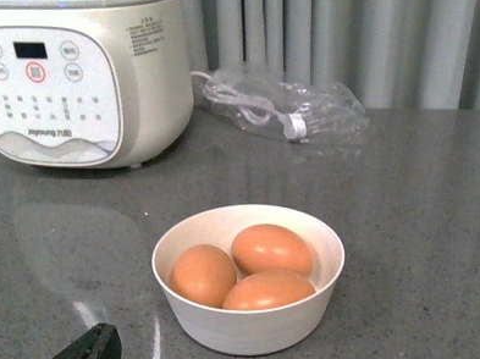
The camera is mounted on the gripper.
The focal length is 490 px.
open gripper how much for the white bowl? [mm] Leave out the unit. 110
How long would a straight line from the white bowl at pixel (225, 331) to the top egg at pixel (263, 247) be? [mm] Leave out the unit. 75
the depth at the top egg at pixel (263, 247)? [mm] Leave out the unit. 323
